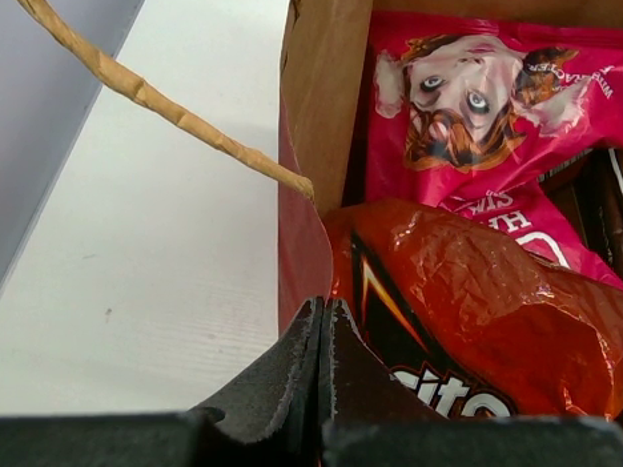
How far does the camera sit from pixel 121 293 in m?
0.409

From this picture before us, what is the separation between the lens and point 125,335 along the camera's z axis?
1.303 feet

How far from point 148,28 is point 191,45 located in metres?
0.047

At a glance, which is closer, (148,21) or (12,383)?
(12,383)

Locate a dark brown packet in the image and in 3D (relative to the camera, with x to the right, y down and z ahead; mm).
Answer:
(621, 234), at (160, 1, 254)

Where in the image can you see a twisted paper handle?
(123,75)

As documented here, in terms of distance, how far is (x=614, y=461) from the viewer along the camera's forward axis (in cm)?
3.1

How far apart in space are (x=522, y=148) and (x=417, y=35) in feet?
0.323

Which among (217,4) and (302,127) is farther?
(217,4)

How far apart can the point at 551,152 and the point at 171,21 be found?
0.411 m

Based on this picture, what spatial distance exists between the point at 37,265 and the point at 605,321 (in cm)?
39.6

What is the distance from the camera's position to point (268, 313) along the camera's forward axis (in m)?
0.403

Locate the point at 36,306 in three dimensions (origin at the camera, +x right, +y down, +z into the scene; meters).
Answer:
(-0.205, 0.054, 0.406)

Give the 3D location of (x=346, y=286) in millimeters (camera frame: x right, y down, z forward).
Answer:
(14, 21, 203)

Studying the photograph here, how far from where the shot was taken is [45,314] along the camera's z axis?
403 mm

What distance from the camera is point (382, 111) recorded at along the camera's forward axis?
266 millimetres

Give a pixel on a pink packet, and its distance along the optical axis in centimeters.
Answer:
[507, 95], 24.0 centimeters

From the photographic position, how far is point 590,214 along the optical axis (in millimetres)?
272

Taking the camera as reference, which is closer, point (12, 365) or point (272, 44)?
point (12, 365)

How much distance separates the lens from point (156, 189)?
441mm
